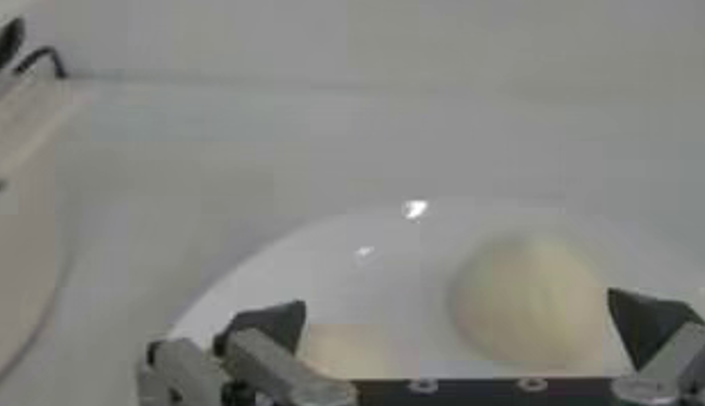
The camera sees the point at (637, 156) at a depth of 53.8 cm.
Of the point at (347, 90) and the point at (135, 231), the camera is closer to the point at (135, 231).
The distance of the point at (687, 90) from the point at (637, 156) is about 12.3 cm.
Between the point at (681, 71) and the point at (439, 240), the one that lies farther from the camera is the point at (681, 71).
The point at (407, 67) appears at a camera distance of 62.8 cm.
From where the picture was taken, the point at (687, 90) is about 61.2 cm away.
